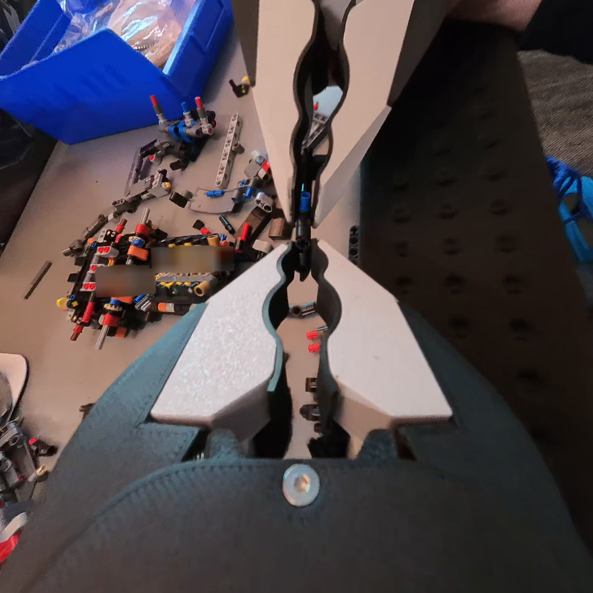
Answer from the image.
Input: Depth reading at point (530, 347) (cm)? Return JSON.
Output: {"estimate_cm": 12.8}
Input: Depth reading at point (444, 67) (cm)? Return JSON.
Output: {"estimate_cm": 18.7}
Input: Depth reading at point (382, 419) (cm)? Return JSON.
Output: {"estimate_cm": 6.5}
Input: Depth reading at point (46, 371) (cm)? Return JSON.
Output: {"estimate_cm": 29.5}
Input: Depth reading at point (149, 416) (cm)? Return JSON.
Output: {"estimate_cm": 6.6}
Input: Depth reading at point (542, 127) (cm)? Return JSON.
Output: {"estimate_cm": 86.1}
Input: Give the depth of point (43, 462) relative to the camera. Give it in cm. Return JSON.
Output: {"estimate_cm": 25.8}
